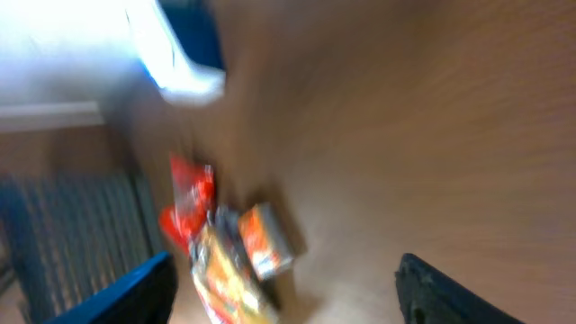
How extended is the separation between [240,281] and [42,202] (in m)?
0.538

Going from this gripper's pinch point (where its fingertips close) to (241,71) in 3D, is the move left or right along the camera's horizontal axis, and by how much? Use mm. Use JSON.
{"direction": "left", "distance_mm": 56}

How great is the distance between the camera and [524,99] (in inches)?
6.60

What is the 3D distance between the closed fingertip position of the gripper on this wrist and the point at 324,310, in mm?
277

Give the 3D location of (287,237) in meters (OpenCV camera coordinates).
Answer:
(0.003, 0.094, 0.359)

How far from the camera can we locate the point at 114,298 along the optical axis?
6.4 centimetres

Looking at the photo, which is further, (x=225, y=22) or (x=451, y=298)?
(x=225, y=22)

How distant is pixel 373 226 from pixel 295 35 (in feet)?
0.659

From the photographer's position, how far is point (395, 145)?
23.3 centimetres

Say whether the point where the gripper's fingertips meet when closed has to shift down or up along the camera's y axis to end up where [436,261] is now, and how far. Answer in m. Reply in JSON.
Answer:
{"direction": "down", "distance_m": 0.042}

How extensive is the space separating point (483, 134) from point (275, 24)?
0.750ft

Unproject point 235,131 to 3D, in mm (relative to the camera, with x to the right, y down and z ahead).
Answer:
(-70, -41, 410)

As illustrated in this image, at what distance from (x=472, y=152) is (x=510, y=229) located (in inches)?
2.11

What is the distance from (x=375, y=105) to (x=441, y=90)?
52mm

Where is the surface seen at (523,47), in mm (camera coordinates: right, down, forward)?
(135, -65, 164)

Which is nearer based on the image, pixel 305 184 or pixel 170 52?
pixel 305 184

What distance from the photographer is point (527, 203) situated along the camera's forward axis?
174mm

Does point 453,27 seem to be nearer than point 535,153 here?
No

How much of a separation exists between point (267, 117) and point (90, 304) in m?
0.301

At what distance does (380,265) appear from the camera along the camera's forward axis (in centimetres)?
26.2

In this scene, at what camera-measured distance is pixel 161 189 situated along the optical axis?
710 mm

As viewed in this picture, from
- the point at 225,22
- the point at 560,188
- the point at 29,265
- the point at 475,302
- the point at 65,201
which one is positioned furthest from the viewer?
the point at 65,201

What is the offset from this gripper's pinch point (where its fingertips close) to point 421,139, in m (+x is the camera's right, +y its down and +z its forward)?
(0.102, -0.051, 0.122)

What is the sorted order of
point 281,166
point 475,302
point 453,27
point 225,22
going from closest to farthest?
point 475,302 < point 453,27 < point 281,166 < point 225,22

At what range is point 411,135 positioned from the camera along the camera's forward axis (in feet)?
0.727

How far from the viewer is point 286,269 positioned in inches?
14.68

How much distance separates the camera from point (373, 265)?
268 millimetres
